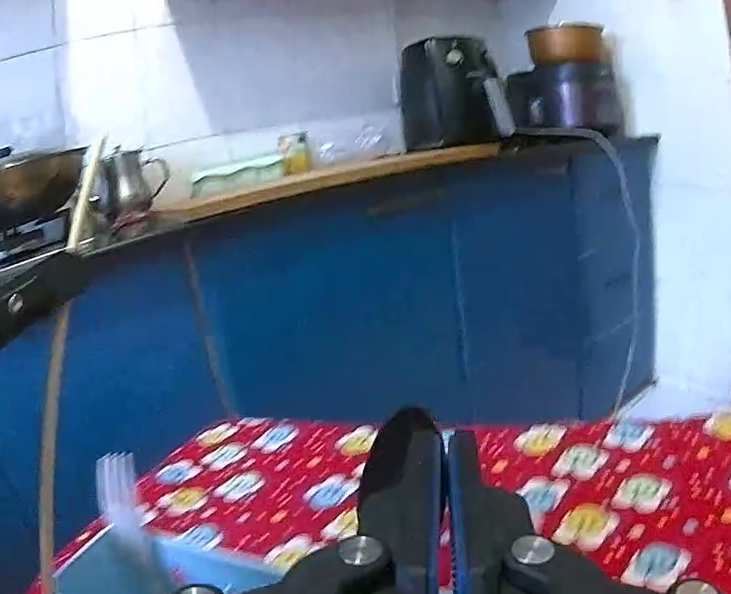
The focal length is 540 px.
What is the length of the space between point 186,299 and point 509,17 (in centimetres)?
145.9

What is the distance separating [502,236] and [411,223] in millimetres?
231

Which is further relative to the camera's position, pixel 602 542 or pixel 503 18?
pixel 503 18

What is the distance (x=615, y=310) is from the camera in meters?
1.324

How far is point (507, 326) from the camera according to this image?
1.100 meters

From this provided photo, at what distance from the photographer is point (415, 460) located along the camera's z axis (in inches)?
4.20

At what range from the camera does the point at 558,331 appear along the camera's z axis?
3.927 ft

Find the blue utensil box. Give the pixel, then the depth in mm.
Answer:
[116, 586], 213 mm

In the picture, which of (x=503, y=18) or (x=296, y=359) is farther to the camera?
(x=503, y=18)

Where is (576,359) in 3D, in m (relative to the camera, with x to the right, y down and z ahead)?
(0.526, 0.156, 1.258)

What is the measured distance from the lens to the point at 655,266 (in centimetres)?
140.8

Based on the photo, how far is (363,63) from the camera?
1384 mm

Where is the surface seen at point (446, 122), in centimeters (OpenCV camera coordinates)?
(17.9, -40.4, 117.3)

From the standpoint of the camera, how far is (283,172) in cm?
121.9

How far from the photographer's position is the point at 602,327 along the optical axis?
1299 mm

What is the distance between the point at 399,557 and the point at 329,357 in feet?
2.645

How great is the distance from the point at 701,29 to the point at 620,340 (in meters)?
0.904

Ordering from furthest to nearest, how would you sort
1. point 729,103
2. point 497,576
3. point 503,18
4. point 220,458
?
point 503,18, point 729,103, point 220,458, point 497,576
